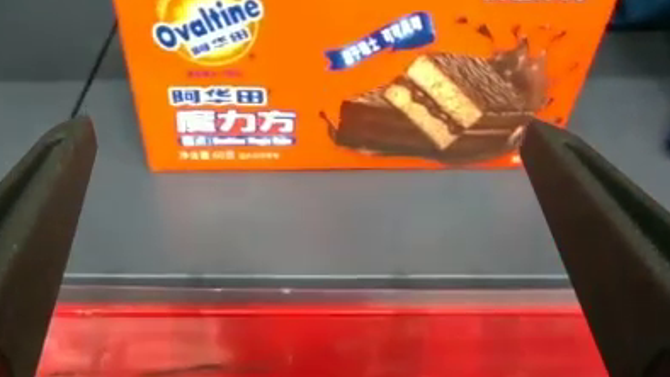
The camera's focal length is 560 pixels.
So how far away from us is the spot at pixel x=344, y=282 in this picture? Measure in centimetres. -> I'd estimate 21.4 cm.
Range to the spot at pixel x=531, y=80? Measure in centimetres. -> Maybe 23.4 cm.
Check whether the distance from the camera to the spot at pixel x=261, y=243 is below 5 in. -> no
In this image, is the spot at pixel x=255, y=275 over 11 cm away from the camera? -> yes
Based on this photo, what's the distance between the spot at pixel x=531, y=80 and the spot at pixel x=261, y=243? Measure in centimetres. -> I'd say 12.8 cm.
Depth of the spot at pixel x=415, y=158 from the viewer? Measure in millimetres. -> Somewhere near 257 mm.
